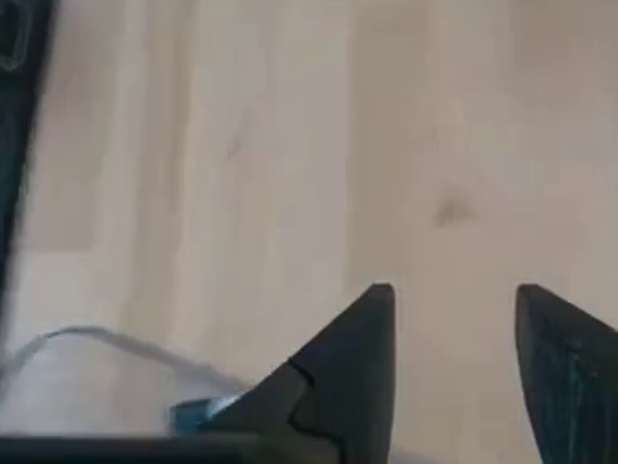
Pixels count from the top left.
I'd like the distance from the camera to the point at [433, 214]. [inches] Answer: 11.8
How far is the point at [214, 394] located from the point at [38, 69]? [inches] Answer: 8.8
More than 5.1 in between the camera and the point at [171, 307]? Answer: Yes.
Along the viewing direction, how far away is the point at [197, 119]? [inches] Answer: 13.6
